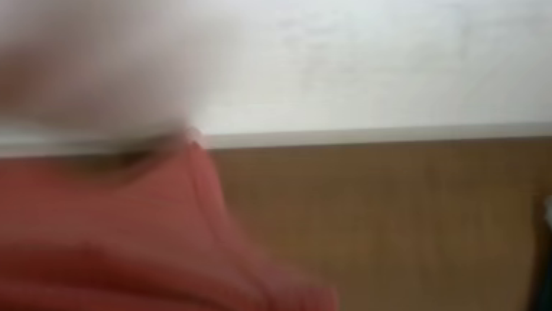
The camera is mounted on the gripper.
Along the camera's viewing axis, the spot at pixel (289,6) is 38.4 centimetres out.
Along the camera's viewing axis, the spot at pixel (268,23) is 40.2 centimetres out.
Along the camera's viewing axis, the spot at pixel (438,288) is 47.5 centimetres out.
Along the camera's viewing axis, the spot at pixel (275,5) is 38.2 centimetres out.
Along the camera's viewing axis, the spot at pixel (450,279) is 47.8 centimetres out.
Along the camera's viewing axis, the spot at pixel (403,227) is 51.0 centimetres out.
